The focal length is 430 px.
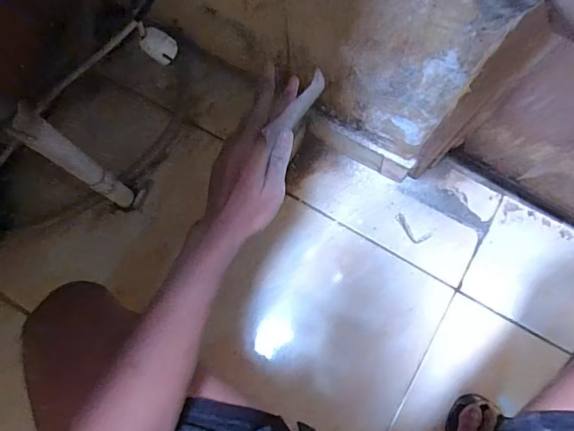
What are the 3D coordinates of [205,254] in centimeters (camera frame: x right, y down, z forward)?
(-8.1, 3.8, 42.9)

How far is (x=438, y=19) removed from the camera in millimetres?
439

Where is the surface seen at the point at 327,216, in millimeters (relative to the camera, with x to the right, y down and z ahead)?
(74, 2, 788)

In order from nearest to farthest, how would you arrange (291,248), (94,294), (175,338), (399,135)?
(175,338)
(94,294)
(399,135)
(291,248)

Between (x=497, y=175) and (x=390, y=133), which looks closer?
(x=390, y=133)

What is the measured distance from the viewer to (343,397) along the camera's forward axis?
70.2 centimetres

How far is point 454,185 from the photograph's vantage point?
800mm

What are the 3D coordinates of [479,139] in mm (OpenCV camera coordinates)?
(317, -125, 714)

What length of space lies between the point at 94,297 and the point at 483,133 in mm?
618

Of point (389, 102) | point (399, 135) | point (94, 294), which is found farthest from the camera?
point (399, 135)

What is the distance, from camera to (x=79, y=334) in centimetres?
52.3

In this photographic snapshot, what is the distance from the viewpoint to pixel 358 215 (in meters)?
0.79

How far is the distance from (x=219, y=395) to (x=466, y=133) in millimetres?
556

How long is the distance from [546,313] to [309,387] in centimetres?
43.1

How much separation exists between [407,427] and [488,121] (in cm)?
49.3

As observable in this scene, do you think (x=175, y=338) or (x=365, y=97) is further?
(x=365, y=97)

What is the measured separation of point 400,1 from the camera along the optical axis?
1.442ft

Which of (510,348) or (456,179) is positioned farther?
(456,179)

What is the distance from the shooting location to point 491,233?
2.533ft

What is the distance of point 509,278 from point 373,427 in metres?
0.34

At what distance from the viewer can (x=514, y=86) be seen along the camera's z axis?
580 millimetres

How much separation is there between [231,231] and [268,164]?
7.9cm

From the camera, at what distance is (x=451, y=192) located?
2.609 feet
